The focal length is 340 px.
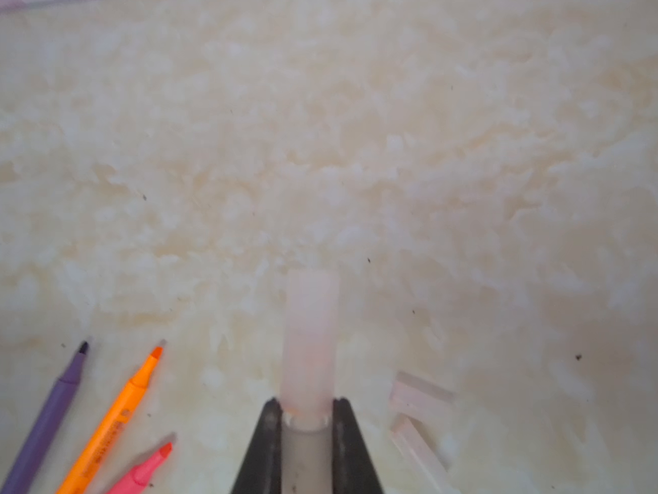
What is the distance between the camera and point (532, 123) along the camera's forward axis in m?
0.27

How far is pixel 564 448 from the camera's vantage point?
21.3cm

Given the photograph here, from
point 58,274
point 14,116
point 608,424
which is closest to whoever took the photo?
point 608,424

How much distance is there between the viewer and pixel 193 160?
292 millimetres

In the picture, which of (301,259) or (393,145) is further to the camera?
(393,145)

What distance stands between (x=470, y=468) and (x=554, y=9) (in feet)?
1.15

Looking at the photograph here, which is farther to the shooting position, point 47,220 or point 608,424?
point 47,220

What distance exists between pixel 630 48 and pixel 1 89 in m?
0.61

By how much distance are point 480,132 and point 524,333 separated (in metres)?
0.14

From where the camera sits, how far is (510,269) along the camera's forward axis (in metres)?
0.24

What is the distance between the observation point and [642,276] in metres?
0.24

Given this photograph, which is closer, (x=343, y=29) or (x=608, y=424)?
(x=608, y=424)

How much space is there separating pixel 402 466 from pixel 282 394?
15.9 cm

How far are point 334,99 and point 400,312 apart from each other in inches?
7.09

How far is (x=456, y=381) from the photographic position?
22.7cm

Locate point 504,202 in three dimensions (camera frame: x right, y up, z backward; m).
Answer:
(0.127, 0.031, -0.258)

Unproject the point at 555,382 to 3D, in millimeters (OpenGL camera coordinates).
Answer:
(136, -76, -223)

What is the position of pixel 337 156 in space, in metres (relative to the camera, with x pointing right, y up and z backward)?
(0.006, 0.071, -0.281)

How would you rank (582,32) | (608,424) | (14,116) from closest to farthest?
(608,424) → (582,32) → (14,116)

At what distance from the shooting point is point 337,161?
0.916 ft

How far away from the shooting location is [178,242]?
0.27m

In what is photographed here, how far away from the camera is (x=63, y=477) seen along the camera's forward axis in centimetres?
22.8

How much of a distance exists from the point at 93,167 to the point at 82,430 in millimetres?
208
